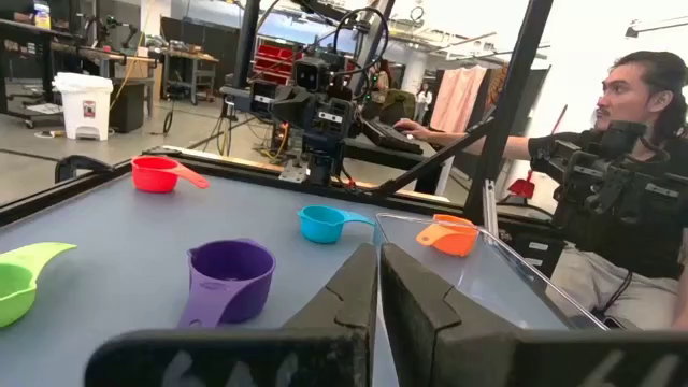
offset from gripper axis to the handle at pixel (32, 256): left by 31.0 centimeters / down by 11.0 centimeters
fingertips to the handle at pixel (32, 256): 38.0 centimeters
